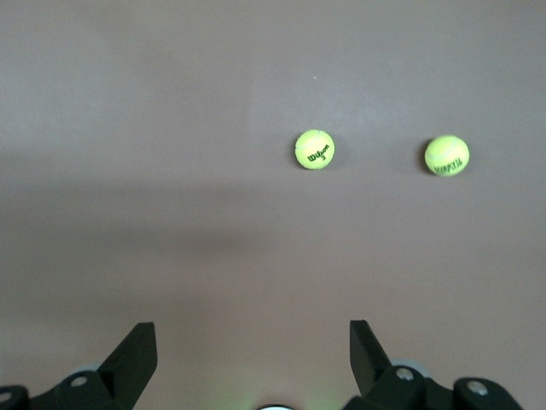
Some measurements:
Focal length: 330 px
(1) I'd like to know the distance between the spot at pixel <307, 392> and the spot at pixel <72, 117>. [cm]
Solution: ~73.0 centimetres
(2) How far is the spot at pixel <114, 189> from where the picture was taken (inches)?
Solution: 24.7 inches.
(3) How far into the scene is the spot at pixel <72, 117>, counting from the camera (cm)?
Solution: Roughly 60.2 centimetres.
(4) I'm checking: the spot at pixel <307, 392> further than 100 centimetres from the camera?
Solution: No
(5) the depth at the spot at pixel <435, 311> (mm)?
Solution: 670 millimetres from the camera.
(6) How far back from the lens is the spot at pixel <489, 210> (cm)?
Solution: Looks like 62.6 centimetres.
